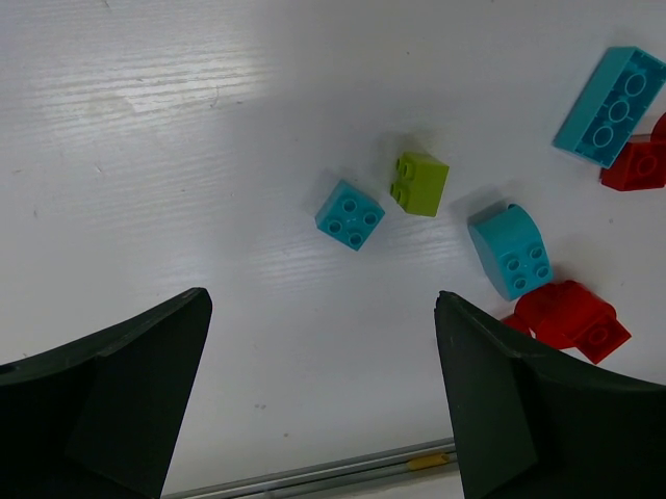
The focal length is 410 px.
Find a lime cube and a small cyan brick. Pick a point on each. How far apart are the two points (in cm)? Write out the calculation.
Lime cube: pixel (419, 184), depth ≈ 23.8 cm
Small cyan brick: pixel (349, 214), depth ≈ 25.0 cm
Offset across the image ≈ 4.4 cm
Depth offset = 25.0 − 23.8 = 1.2 cm
Straight-line distance = √(offset across the image² + depth offset²) = √(4.4² + 1.2²) = 4.6 cm
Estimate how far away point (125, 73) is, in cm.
22.1
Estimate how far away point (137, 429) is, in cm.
10.0
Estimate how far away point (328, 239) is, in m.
0.28
